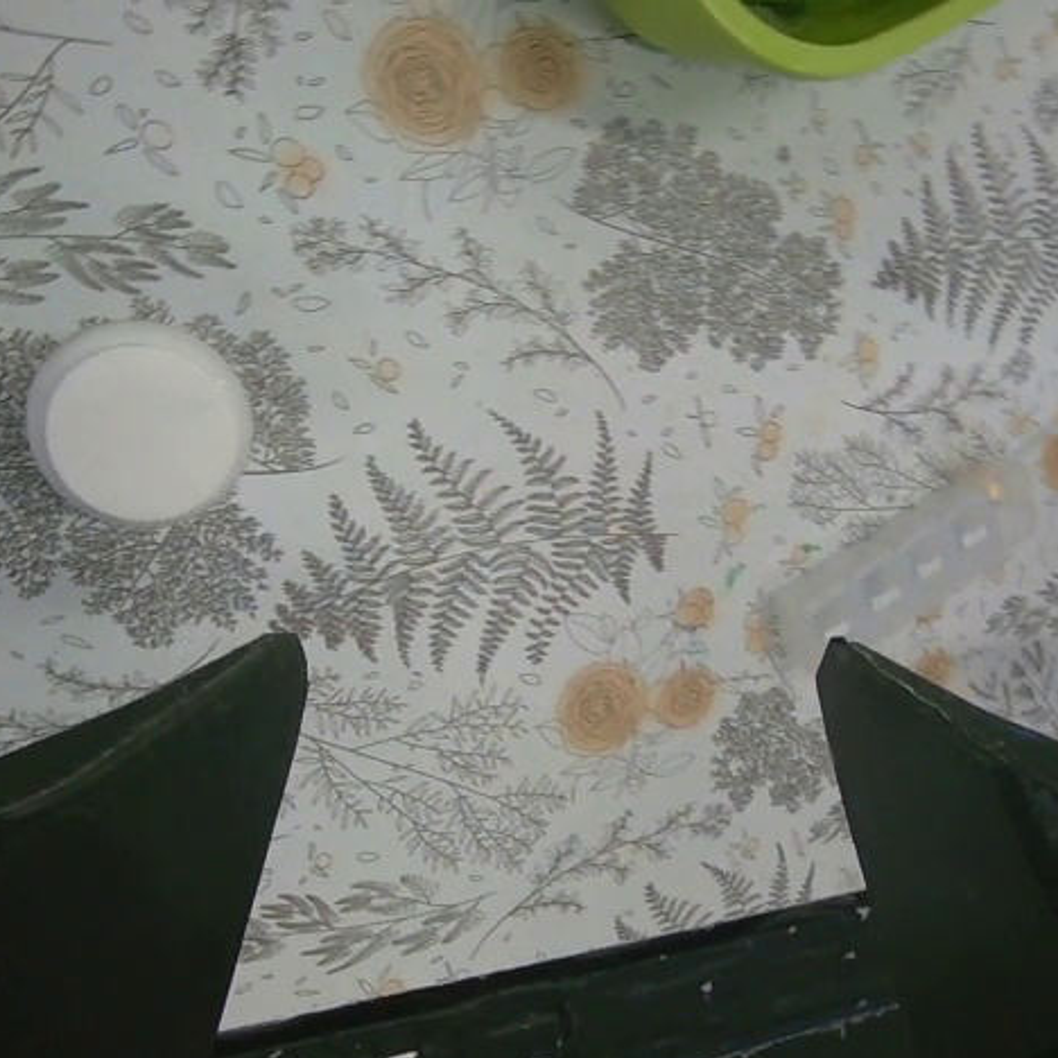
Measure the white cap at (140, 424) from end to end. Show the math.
Physical size: about 4.4 cm
Edge pixels: (140, 324), (140, 525)
Apparent size = 525 - 324 = 201 px
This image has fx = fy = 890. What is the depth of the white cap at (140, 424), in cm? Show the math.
Depth = focal length * physical size / apparent size = 890 * 4.4 / 201 = 19.5 cm
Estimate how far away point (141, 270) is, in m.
0.260
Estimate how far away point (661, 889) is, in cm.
39.6
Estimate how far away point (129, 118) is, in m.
0.251
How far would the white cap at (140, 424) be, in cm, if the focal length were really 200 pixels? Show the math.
Depth = focal length * physical size / apparent size = 200 * 4.4 / 201 = 4.4 cm
